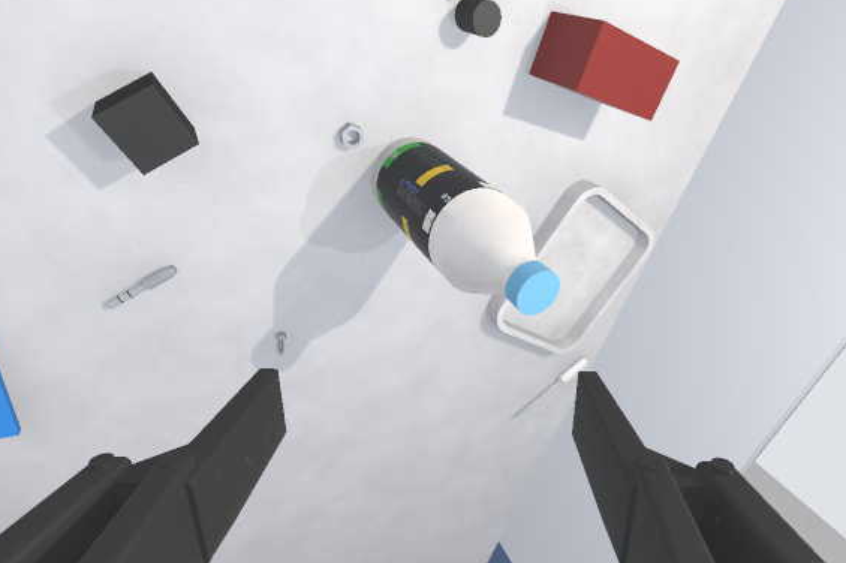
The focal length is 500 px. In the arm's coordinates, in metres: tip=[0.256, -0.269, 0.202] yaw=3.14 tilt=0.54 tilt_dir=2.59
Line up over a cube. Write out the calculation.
Cube: pixel (145, 123)
Spot straight below the gripper: (265, 141)
Error right in the image: about -0.068 m
Error up in the image: about 0.030 m
Image right, in the arm's axes = (cos(yaw), sin(yaw)) = (cos(3.14), sin(3.14)) = (-1.000, 0.002)
Image up, in the arm's axes = (-sin(yaw), cos(yaw)) = (-0.002, -1.000)
Move = error right * image right + error up * image up = -0.068 * (-1.000, 0.002) + 0.030 * (-0.002, -1.000) = (0.068, -0.030) m
Target = tip + move = (0.256, -0.269) + (0.068, -0.030) = (0.324, -0.299) m
Distance to move = sqrt(0.068^2 + (-0.030)^2) = 0.074 m
Lined up before moving (within 0.02 m)? 0.074 >= 0.02, so no
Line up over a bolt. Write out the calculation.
Bolt: pixel (280, 340)
Spot straight below the gripper: (265, 141)
Error right in the image: about -0.026 m (as if seen from straight overhead; perspective puts the point's pixel right of the landing spot)
Error up in the image: about -0.173 m
Image right, in the arm's axes = (cos(yaw), sin(yaw)) = (cos(3.14), sin(3.14)) = (-1.000, 0.002)
Image up, in the arm's axes = (-sin(yaw), cos(yaw)) = (-0.002, -1.000)
Move = error right * image right + error up * image up = -0.026 * (-1.000, 0.002) + (-0.173) * (-0.002, -1.000) = (0.026, 0.173) m
Target = tip + move = (0.256, -0.269) + (0.026, 0.173) = (0.282, -0.096) m
Distance to move = sqrt(0.026^2 + 0.173^2) = 0.175 m
Lined up before moving (within 0.02 m)? 0.175 >= 0.02, so no
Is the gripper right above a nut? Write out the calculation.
Nut: pixel (357, 140)
Spot straight below the gripper: (265, 141)
Error right in the image: about 0.066 m
Error up in the image: about -0.007 m
Image right, in the arm's axes = (cos(yaw), sin(yaw)) = (cos(3.14), sin(3.14)) = (-1.000, 0.002)
Image up, in the arm's axes = (-sin(yaw), cos(yaw)) = (-0.002, -1.000)
Move = error right * image right + error up * image up = 0.066 * (-1.000, 0.002) + (-0.007) * (-0.002, -1.000) = (-0.066, 0.007) m
Target = tip + move = (0.256, -0.269) + (-0.066, 0.007) = (0.190, -0.262) m
Distance to move = sqrt((-0.066)^2 + 0.007^2) = 0.066 m
Lined up (within 0.02 m)? 0.066 >= 0.02, so no
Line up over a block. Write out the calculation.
Block: pixel (602, 63)
Spot straight below the gripper: (265, 141)
Error right in the image: about 0.246 m
Error up in the image: about 0.043 m
Image right, in the arm's axes = (cos(yaw), sin(yaw)) = (cos(3.14), sin(3.14)) = (-1.000, 0.002)
Image up, in the arm's axes = (-sin(yaw), cos(yaw)) = (-0.002, -1.000)
Move = error right * image right + error up * image up = 0.246 * (-1.000, 0.002) + 0.043 * (-0.002, -1.000) = (-0.246, -0.043) m
Target = tip + move = (0.256, -0.269) + (-0.246, -0.043) = (0.010, -0.312) m
Distance to move = sqrt((-0.246)^2 + (-0.043)^2) = 0.250 m
Lined up before moving (within 0.02 m)? 0.250 >= 0.02, so no
